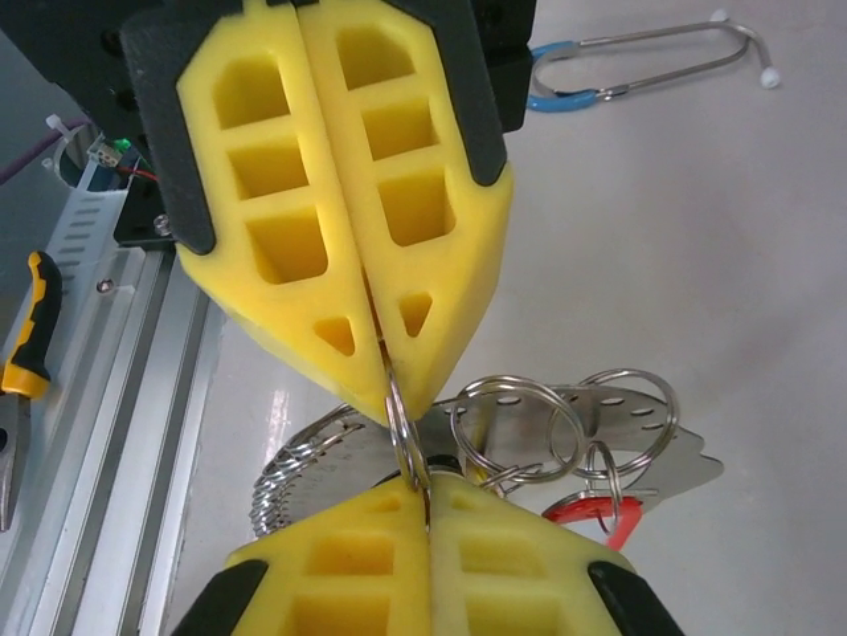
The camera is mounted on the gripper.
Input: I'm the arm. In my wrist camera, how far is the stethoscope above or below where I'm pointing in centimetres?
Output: 4.6 centimetres up.
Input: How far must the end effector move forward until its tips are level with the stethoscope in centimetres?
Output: 32.0 centimetres.
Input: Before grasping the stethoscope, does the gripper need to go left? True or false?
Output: False.
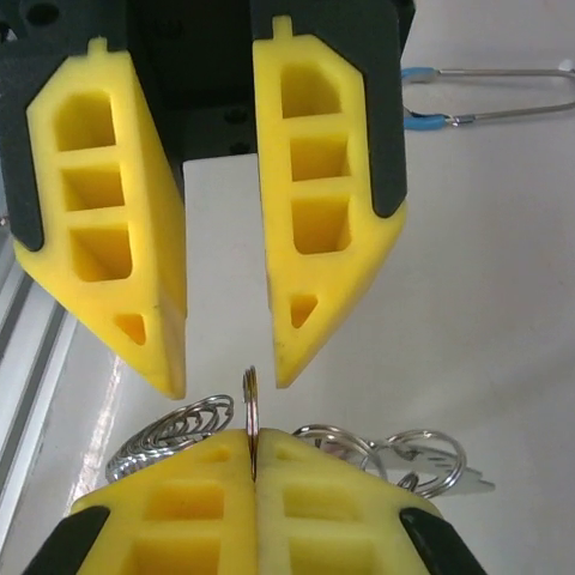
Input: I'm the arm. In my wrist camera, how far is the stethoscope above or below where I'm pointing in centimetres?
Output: 2.4 centimetres up.
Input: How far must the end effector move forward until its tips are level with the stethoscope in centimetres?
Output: 32.2 centimetres.
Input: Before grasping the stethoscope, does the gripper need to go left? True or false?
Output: False.
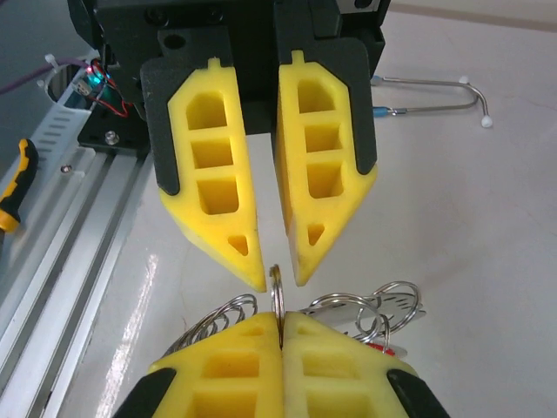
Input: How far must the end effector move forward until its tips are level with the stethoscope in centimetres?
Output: 33.3 centimetres.
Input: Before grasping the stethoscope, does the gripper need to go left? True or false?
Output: False.
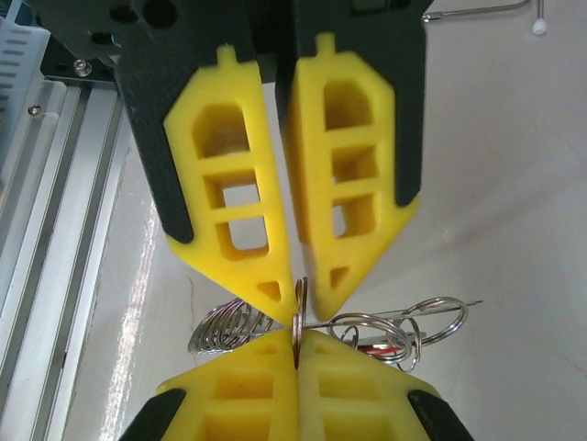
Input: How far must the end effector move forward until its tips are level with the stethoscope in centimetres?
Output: 32.0 centimetres.
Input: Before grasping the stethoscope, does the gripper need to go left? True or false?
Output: False.
